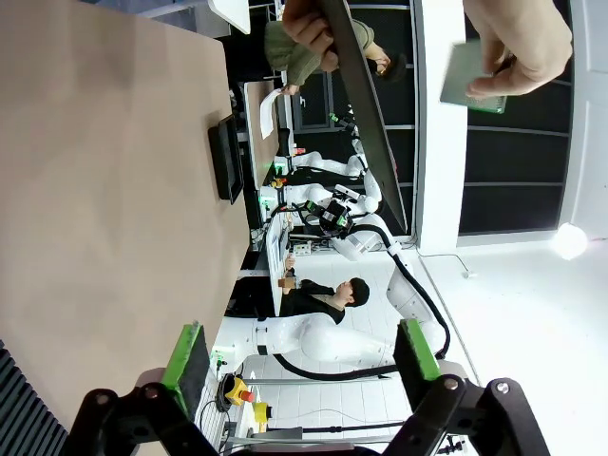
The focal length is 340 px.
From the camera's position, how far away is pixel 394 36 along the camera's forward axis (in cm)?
389.6

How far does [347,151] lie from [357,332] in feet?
13.322

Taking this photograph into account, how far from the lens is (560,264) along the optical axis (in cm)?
420.1

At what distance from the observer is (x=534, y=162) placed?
4.469 metres

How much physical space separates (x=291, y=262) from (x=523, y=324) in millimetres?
2842

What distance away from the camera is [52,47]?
0.717 ft

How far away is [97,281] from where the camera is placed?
304mm

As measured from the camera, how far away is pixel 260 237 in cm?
234.7

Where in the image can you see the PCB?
[459,71]

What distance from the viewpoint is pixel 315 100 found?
14.589 feet

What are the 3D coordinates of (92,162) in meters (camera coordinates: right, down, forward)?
(-0.217, -0.072, 0.304)

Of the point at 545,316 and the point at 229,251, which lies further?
the point at 545,316

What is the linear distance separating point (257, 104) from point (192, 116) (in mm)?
1419

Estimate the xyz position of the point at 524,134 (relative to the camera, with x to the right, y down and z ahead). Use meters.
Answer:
(3.326, -1.483, 4.278)

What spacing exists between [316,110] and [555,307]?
4.118 m

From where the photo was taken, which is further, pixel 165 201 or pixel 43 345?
pixel 165 201

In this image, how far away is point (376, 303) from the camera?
4.126 meters
